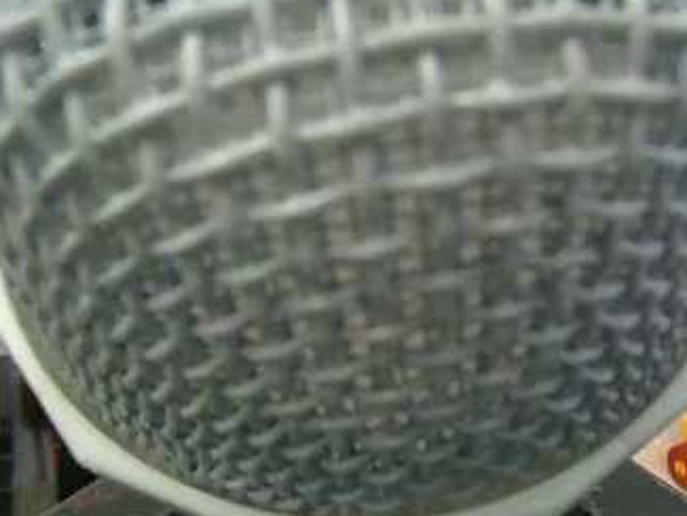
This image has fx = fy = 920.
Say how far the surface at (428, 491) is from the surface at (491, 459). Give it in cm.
0.6 centimeters

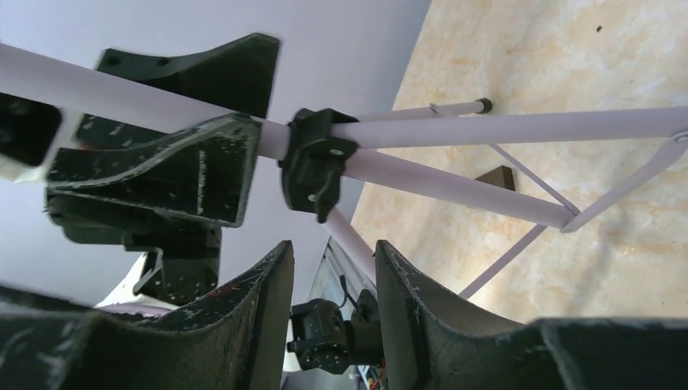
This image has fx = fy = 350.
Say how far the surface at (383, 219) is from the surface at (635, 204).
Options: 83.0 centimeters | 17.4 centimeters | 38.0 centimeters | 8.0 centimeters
38.0 centimeters

